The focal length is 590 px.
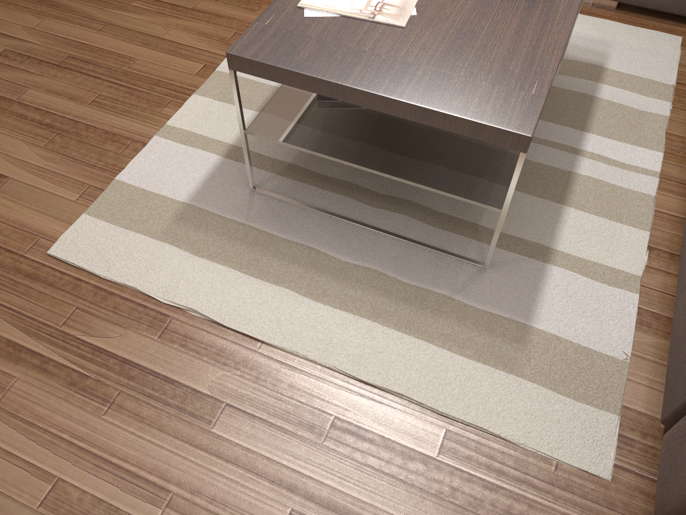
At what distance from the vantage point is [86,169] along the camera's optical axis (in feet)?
7.07

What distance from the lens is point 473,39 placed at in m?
1.68

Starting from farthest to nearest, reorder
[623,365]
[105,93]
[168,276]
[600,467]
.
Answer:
[105,93], [168,276], [623,365], [600,467]

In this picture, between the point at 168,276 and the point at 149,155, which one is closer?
the point at 168,276

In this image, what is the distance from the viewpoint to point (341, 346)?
5.63 ft

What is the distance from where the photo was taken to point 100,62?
8.33 feet

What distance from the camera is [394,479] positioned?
150cm

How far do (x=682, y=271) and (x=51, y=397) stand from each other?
1.85 meters

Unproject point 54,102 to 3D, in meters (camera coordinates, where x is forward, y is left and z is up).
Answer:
(2.38, 1.15, 0.62)

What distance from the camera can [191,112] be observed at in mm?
2330

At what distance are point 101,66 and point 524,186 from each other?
71.2 inches

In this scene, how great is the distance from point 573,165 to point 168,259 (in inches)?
57.7

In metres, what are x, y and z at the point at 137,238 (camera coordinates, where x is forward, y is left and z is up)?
(1.95, 0.67, 0.06)

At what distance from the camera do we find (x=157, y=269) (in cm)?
188

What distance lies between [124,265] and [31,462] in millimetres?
626

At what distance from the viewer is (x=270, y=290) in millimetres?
1834

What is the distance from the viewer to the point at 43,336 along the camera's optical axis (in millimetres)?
1744

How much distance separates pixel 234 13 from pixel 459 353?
6.43 feet

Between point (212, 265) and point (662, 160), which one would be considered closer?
point (212, 265)

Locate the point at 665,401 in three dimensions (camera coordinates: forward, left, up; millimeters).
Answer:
(1542, -837, -373)

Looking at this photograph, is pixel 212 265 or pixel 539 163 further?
pixel 539 163

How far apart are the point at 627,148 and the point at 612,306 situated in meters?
0.74

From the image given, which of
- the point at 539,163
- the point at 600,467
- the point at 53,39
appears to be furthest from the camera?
the point at 53,39
